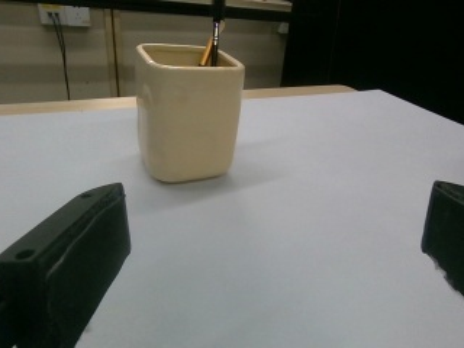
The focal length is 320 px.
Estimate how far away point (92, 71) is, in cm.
138.0
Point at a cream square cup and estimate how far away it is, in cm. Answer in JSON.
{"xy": [189, 93], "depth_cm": 24.8}
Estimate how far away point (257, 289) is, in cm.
21.1
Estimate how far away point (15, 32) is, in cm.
116.0
